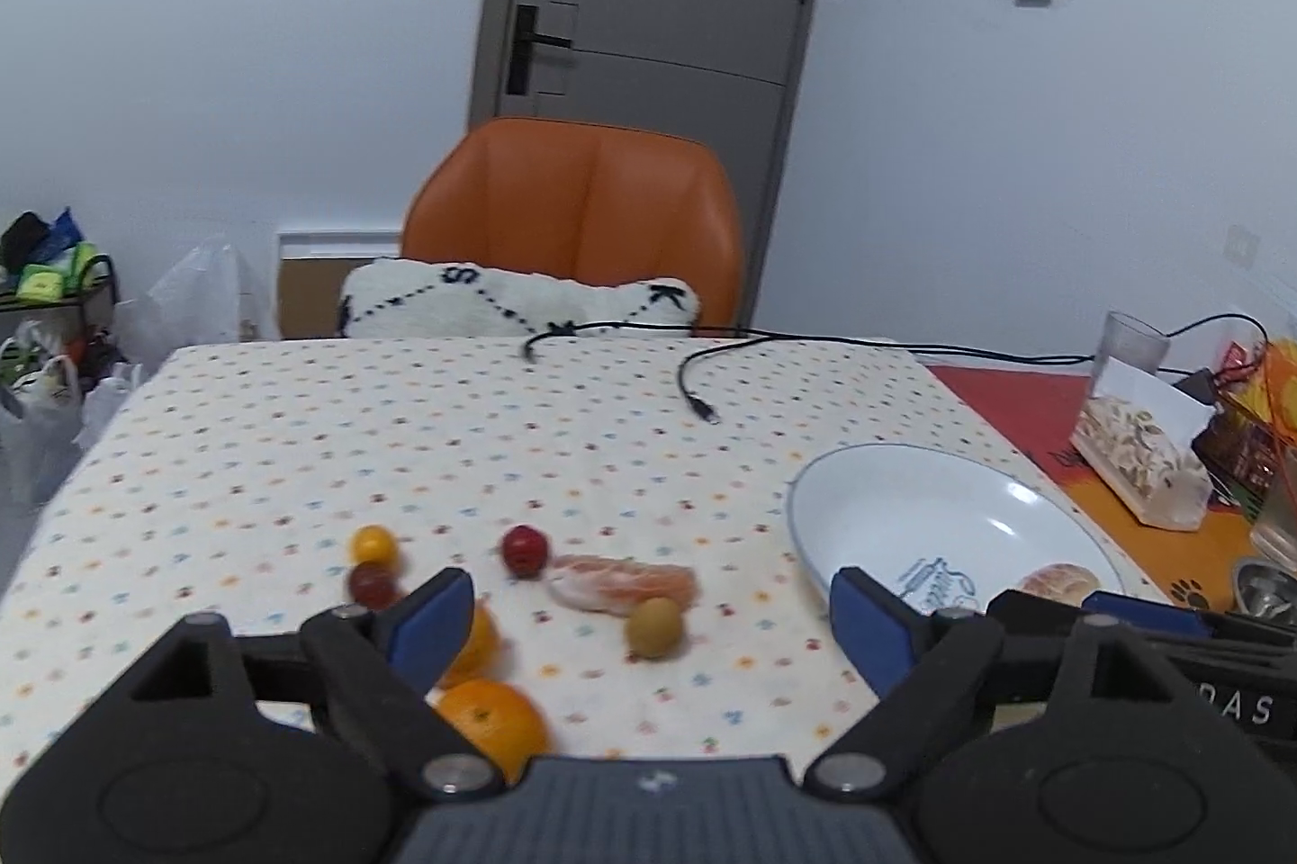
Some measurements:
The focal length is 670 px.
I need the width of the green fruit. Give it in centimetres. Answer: approximately 3 centimeters
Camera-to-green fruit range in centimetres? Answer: approximately 28 centimeters
